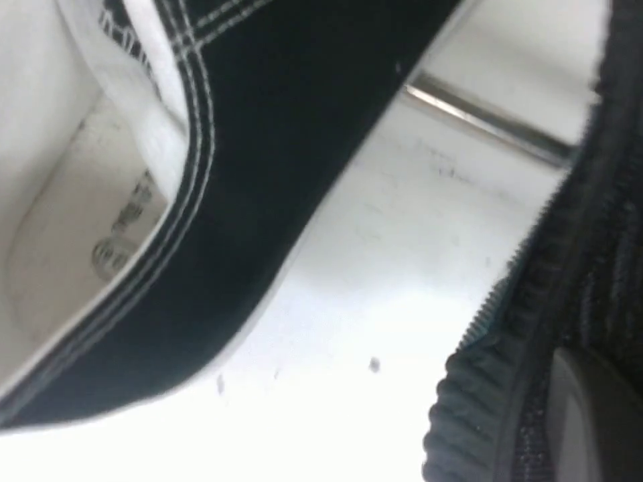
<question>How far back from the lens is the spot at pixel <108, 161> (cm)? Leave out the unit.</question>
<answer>21.8</answer>
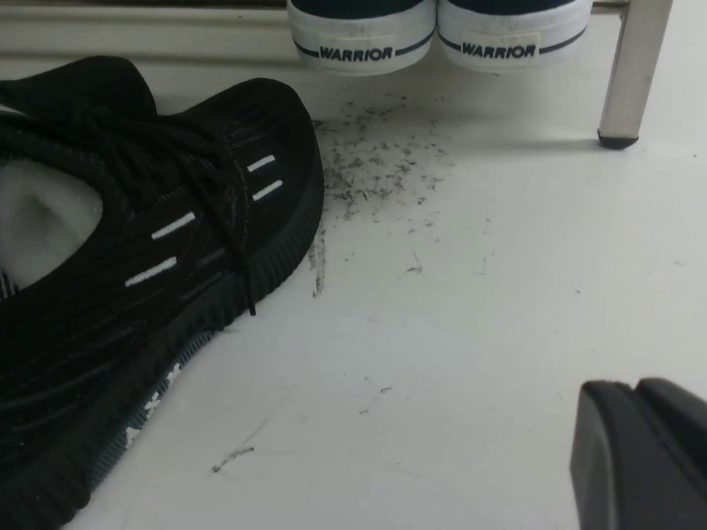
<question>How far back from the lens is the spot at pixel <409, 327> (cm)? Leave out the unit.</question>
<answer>29.6</answer>
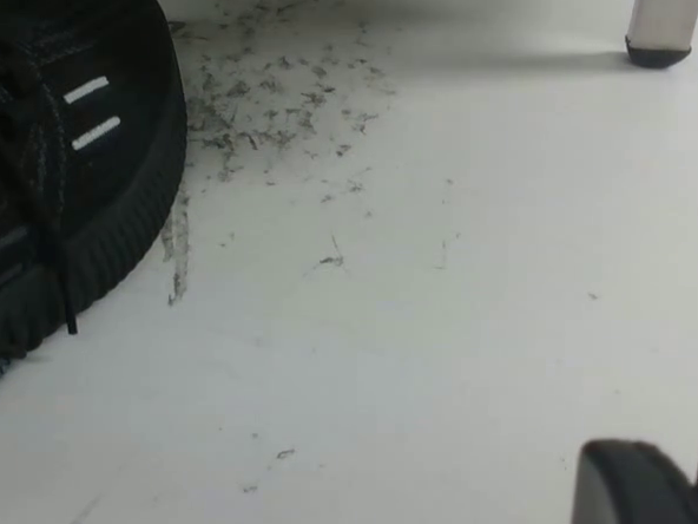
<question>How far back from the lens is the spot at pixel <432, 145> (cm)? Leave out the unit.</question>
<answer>36.5</answer>
